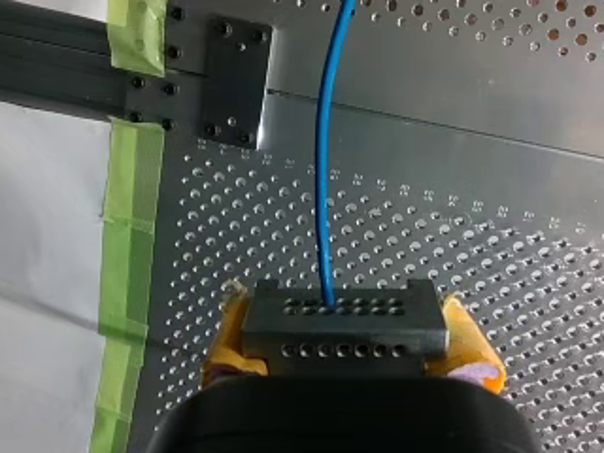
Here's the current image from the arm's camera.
Please tell me the depth of the point at (250, 180) as seen from the camera.
[A] 84.8 cm [B] 49.5 cm
B
Please tell me the depth of the point at (580, 391) as seen from the camera.
[A] 101.3 cm [B] 480.1 cm [C] 46.5 cm [D] 220.6 cm
C
Please tell me the depth of the point at (157, 23) as seen from the camera.
[A] 91.7 cm [B] 48.1 cm [C] 25.2 cm
B
Please tell me the depth of the point at (387, 285) as seen from the camera.
[A] 48.6 cm [B] 77.6 cm [C] 30.4 cm
A
Please tell me the depth of the point at (469, 225) as seen from the camera.
[A] 70.8 cm [B] 29.5 cm [C] 45.7 cm [D] 109.6 cm
C
Please tell me the depth of the point at (221, 248) as seen from the camera.
[A] 51.7 cm [B] 105.3 cm [C] 25.4 cm
A
The point at (129, 168) — depth?
[A] 111.4 cm [B] 52.1 cm
B
Give the 3D distance separating the point at (221, 248) and the point at (580, 391).
[A] 9.1 cm [B] 33.4 cm [C] 17.4 cm [D] 4.7 cm
B
